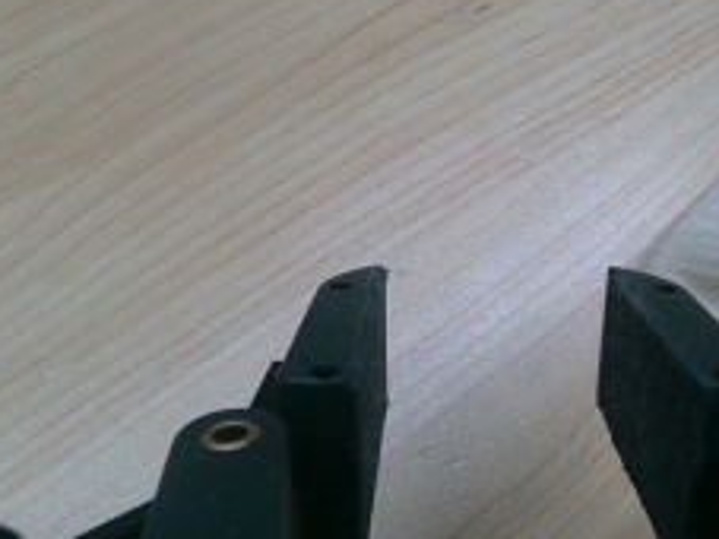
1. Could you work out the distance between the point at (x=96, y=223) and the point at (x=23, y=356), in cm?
4
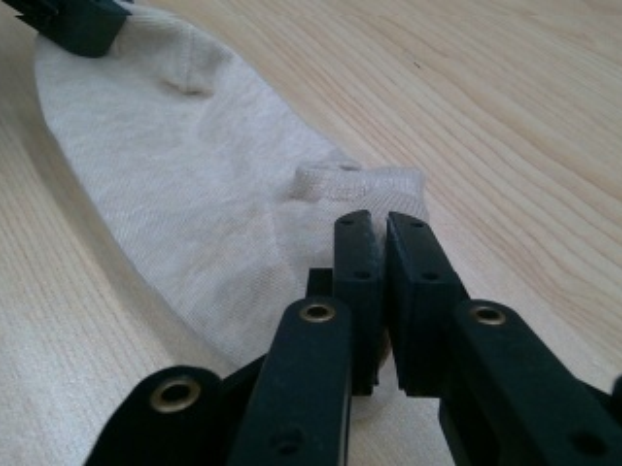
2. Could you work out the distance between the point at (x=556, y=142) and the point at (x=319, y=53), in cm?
13
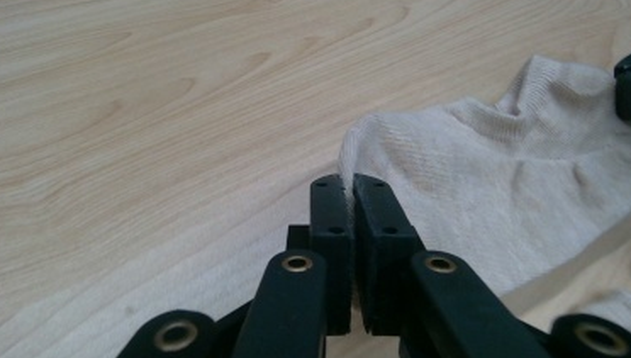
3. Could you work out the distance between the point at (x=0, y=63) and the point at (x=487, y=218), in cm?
28
